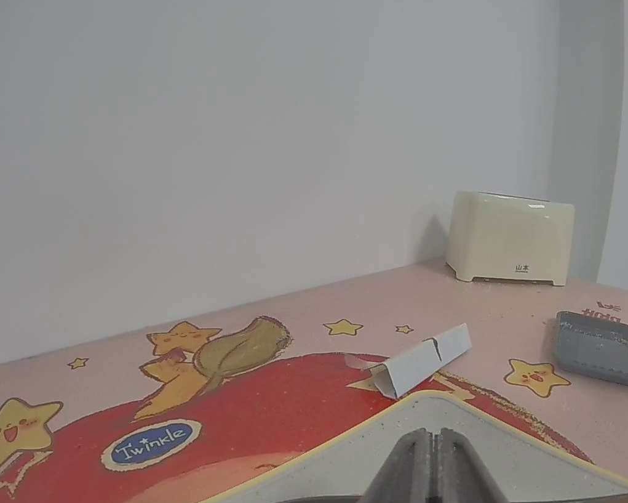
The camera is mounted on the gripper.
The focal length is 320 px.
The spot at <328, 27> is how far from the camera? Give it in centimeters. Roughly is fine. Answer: about 42 centimeters
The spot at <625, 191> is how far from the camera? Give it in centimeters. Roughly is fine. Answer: about 83 centimeters
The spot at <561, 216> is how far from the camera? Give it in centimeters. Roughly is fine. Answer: about 47 centimeters
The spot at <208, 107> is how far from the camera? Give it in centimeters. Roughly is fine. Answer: about 35 centimeters
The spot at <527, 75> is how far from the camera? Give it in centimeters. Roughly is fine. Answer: about 87 centimeters
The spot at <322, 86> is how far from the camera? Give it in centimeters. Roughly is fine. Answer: about 43 centimeters
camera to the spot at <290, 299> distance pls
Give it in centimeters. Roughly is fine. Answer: about 44 centimeters
